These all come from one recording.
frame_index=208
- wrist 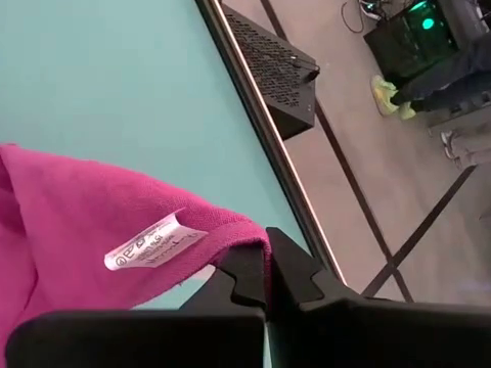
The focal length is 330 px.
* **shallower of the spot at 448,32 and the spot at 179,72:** spot at 179,72
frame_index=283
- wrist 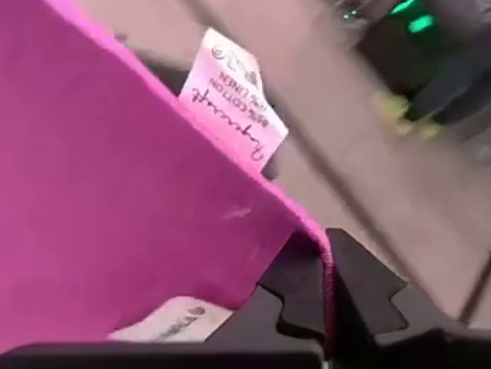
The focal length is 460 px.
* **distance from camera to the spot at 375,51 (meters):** 2.68
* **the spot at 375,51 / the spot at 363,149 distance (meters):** 0.80
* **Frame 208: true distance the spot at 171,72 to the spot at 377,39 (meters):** 2.48
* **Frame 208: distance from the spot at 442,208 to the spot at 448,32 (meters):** 1.17
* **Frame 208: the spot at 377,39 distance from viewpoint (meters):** 2.49
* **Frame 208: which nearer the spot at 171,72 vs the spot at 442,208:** spot at 171,72
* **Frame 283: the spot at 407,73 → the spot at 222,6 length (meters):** 1.13
